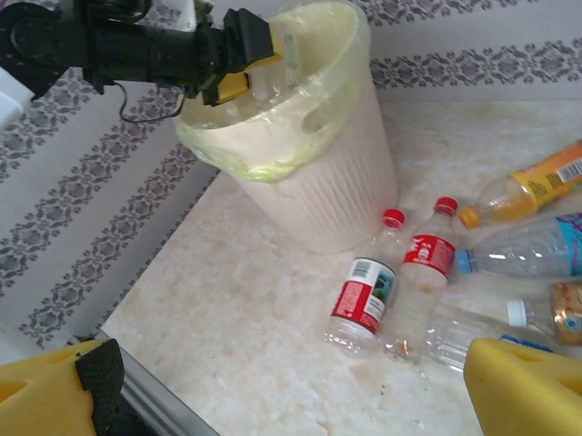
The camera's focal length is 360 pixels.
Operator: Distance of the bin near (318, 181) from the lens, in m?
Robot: 0.455 m
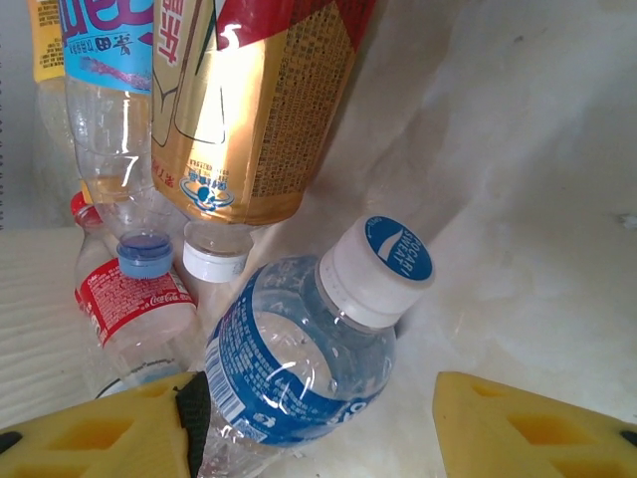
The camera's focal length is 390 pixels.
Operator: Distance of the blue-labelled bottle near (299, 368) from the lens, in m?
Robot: 0.120 m
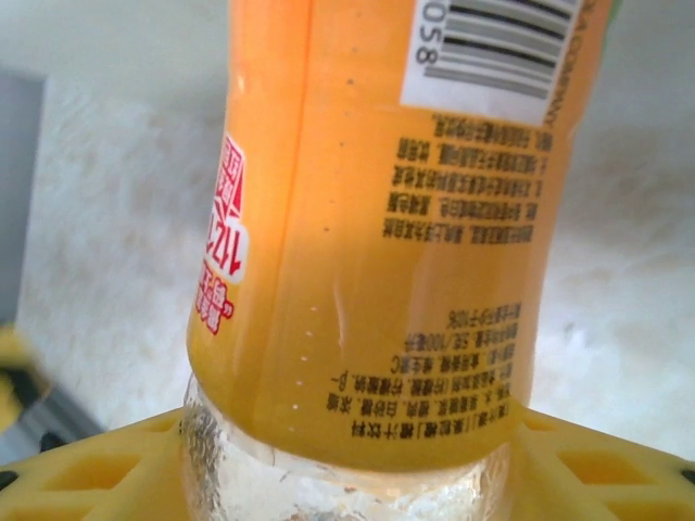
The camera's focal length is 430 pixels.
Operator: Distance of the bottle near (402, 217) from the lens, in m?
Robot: 0.048 m
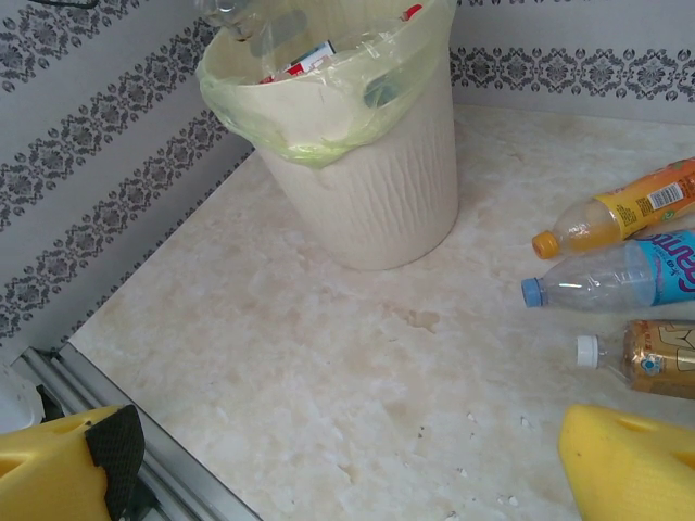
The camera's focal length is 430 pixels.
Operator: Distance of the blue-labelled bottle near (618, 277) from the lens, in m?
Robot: 0.420 m
